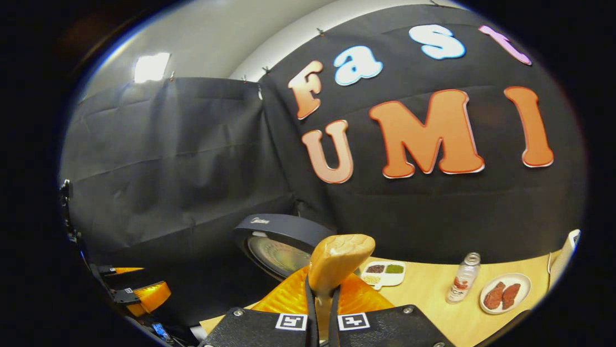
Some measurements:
How far from pixel (338,299) is pixel (292,188) (mm)? A rough figure will do. Say it as you would aloud. One thousand twenty-four millimetres.
Say the depth of pixel (399,293). Measure in mm. A rough figure will do. Say it as you would aloud. Three hundred eighty-five millimetres.
Estimate how far pixel (393,79) lies from pixel (254,152) in the physical scene. Measure in mm. A rough figure will do. Say it as you would aloud. Eight hundred fifty millimetres.
Find the real distance, not the image one, between pixel (438,278) and pixel (368,101). Measure in mm. A rough figure will do. Say it as you would aloud. Seven hundred eighty-two millimetres.
Which one is closer to the lens, pixel (368,101) or pixel (292,188), in this image? Pixel (368,101).
Distance of pixel (338,299) from camera < 56 millimetres? Yes or no? No.
Camera distance of pixel (438,278) (mm)? A rough figure will do. Say it as you would aloud. Three hundred seventy-nine millimetres.
